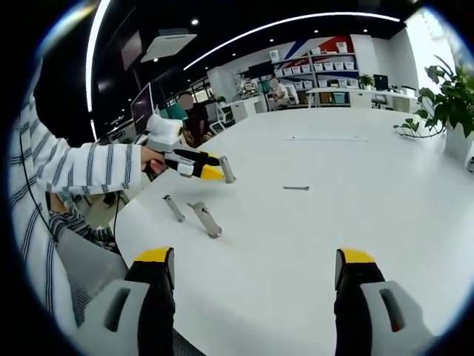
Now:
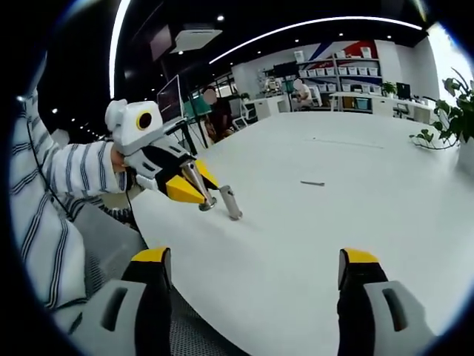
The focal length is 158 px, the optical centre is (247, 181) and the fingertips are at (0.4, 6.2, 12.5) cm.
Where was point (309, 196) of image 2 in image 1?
[293, 201]
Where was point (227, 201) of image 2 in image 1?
[203, 219]
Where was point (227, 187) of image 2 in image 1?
[201, 203]
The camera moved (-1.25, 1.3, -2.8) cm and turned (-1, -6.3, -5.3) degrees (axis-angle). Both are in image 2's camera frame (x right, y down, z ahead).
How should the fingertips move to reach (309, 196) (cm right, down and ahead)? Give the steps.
Match in image 1: (293, 201)
Lens distortion: small
With the camera's turn undone = (293, 201) rotated by (1, 6.3, 5.3) degrees = (310, 204)
Disparity in y = 204 - 196 = 8 px, too small to triangulate
Depth: about 28.4 cm
Right of the camera: about 11.9 cm
Down from the camera: about 2.8 cm
Offset = (right, down, depth) - fingertips = (11.9, 2.8, 28.4) - (0.4, 6.2, 12.5) = (11.5, -3.4, 15.9) cm
Between the fingers? no
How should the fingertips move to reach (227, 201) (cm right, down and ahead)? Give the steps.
Match in image 1: (203, 219)
Lens distortion: too large to triangulate
Depth: about 26.2 cm
Right of the camera = (x - centre x) * depth / focal length = (227 - 247) * 26.2 / 158 = -3.3 cm
Down from the camera = (y - centre y) * depth / focal length = (201 - 181) * 26.2 / 158 = 3.3 cm
Offset = (right, down, depth) - fingertips = (-3.3, 3.3, 26.2) - (0.4, 6.2, 12.5) = (-3.7, -2.9, 13.7) cm
Between the fingers? no
